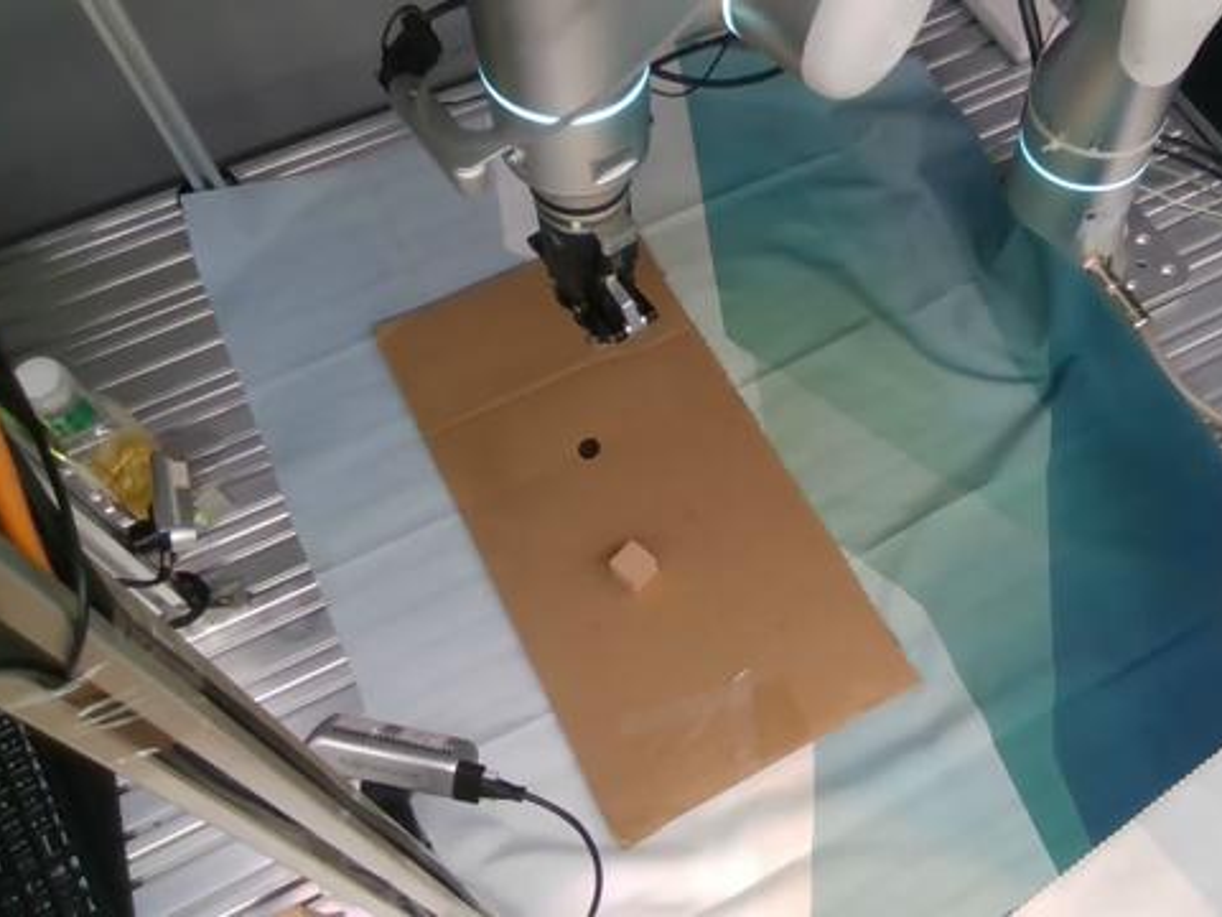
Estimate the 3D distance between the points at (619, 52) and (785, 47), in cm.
9.2
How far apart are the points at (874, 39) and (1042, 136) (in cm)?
47.0
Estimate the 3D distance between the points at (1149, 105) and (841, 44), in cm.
47.4
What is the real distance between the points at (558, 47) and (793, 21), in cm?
12.7
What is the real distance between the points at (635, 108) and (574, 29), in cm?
9.2
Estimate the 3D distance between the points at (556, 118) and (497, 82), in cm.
3.7
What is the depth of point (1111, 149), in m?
1.041
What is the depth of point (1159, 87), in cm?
98.8
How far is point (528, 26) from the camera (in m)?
0.614
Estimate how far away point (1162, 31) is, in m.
0.912
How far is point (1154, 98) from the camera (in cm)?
99.7
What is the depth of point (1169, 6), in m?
0.888
